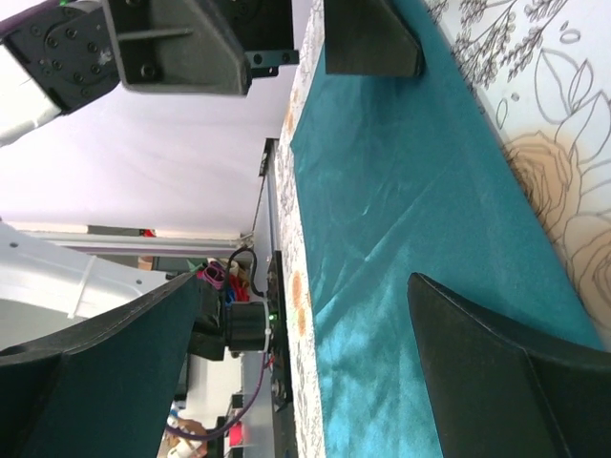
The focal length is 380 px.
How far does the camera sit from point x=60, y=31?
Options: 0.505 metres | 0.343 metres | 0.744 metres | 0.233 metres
0.233 metres
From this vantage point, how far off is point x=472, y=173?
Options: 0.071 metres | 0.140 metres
0.140 metres
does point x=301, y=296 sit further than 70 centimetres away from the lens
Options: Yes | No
No
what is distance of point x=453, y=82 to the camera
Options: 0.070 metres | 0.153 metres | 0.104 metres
0.153 metres
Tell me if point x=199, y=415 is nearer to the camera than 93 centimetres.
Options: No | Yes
No
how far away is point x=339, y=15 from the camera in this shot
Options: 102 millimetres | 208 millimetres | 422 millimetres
208 millimetres
